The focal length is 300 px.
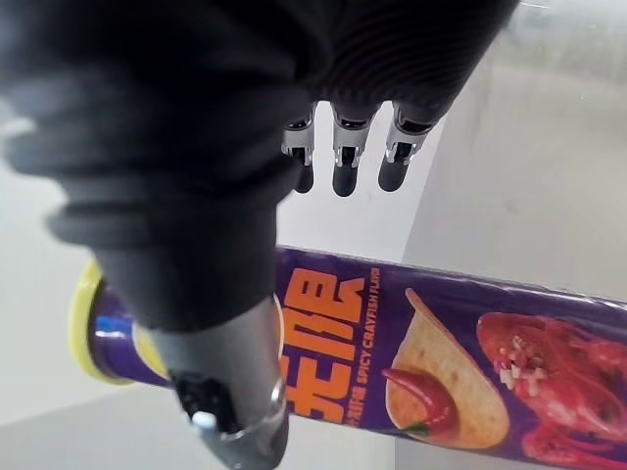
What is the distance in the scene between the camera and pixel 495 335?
0.091m

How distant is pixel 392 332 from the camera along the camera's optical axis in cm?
9.4

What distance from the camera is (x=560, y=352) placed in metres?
0.089

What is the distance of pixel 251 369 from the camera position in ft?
0.224

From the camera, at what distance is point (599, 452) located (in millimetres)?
86

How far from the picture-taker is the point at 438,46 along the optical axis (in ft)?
0.212

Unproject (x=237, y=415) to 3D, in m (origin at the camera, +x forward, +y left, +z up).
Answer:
(0.072, 0.016, -0.041)

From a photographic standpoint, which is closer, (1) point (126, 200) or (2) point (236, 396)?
(1) point (126, 200)

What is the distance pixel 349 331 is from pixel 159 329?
5.6 cm

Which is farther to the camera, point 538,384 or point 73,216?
point 538,384

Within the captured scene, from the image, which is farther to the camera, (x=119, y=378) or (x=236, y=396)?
(x=119, y=378)

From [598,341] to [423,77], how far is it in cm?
9.3

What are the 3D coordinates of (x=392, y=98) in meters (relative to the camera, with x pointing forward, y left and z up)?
(0.082, -0.024, 0.041)

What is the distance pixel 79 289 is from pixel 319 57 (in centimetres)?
10.7

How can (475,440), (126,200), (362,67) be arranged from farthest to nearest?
(475,440)
(362,67)
(126,200)

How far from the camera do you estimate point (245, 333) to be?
6.5cm

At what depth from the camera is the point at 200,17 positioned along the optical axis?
4.0 cm

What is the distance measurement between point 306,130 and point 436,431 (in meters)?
0.135

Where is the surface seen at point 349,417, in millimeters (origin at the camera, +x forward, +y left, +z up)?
(98, -14, -56)

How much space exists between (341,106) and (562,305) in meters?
0.095

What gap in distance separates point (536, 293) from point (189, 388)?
0.361ft

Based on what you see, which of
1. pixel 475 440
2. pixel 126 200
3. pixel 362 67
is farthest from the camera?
pixel 475 440

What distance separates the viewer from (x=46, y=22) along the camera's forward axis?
0.125ft
